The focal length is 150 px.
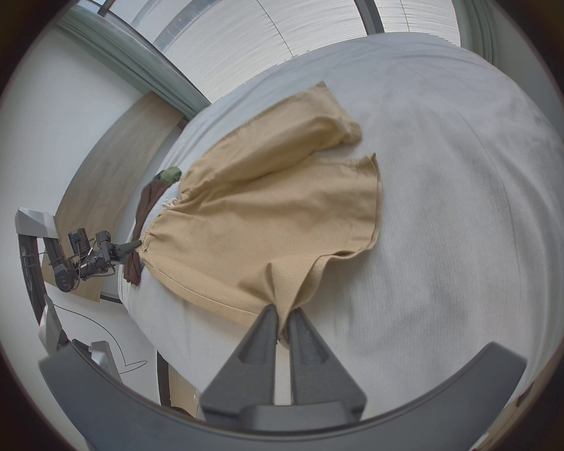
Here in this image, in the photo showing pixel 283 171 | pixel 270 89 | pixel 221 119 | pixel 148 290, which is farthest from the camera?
pixel 221 119

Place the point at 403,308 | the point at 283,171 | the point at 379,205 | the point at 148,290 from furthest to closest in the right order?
the point at 148,290 > the point at 283,171 > the point at 379,205 > the point at 403,308

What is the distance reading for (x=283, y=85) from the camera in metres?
0.391

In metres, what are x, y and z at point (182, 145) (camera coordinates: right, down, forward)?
(-0.579, -0.466, 0.731)

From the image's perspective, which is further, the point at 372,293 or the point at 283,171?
the point at 283,171

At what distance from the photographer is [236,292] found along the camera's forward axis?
160 millimetres

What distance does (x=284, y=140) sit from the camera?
0.189 meters

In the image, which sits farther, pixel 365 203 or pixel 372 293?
pixel 365 203

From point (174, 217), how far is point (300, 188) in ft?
0.948

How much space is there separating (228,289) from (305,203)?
5.39 inches

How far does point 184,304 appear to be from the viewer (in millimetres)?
226

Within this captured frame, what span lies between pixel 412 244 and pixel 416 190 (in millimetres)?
56

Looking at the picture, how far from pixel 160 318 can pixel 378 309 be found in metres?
0.402

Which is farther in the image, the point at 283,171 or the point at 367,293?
the point at 283,171

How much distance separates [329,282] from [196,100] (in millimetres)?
1511

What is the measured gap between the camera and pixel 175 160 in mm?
636

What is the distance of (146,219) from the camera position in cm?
40.5

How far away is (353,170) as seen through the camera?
163mm

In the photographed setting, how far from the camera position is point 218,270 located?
7.79 inches

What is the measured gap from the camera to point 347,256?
127 mm

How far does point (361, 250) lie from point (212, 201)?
248 millimetres

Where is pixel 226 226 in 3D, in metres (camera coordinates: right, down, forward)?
(-0.085, 0.001, 0.229)

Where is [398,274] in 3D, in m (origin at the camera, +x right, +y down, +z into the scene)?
(0.101, 0.042, 0.108)
